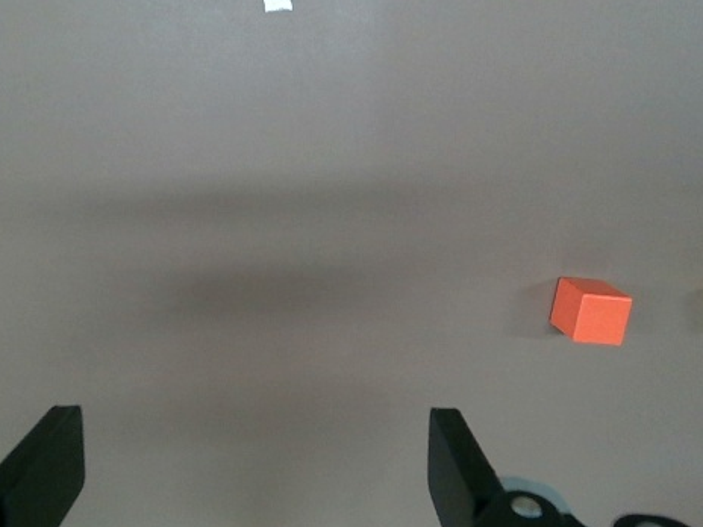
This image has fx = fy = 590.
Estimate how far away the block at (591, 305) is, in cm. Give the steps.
True size ≈ 6.3 cm
Opposite edges: (583, 343), (597, 281)
Size in pixels = √((597 - 583)² + (343 - 281)²) = 64 px
Distance = focal length × true size / size in pixels = 590 × 6.3 / 64 = 58.1 cm
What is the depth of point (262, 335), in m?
0.58
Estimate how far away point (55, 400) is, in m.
0.58
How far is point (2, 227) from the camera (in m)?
0.54
